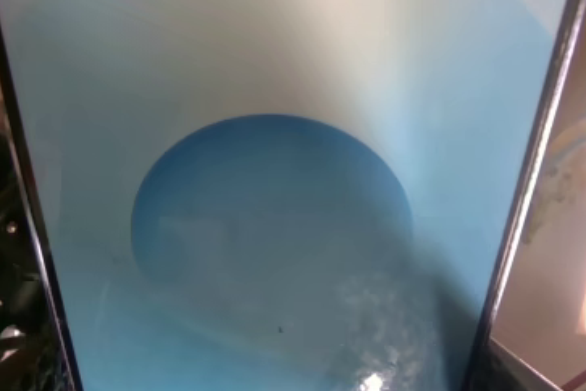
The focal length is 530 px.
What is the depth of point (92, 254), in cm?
7.7
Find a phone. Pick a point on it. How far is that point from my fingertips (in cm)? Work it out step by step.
Where the fingertips would meet: at (264, 358), depth ~ 9.5 cm
Phone: at (280, 50), depth ~ 6.3 cm
Forward = object depth - fingertip depth = 6.3 - 9.5 = -3.2 cm
Right of the fingertips ~ 0.2 cm
Down from the fingertips ~ -4.8 cm
Distance = sqrt(forward**2 + right**2 + down**2) = sqrt((-3.2)**2 + 0.2**2 + (-4.8)**2) = 5.8 cm
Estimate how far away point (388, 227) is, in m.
0.073
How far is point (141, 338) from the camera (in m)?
0.084
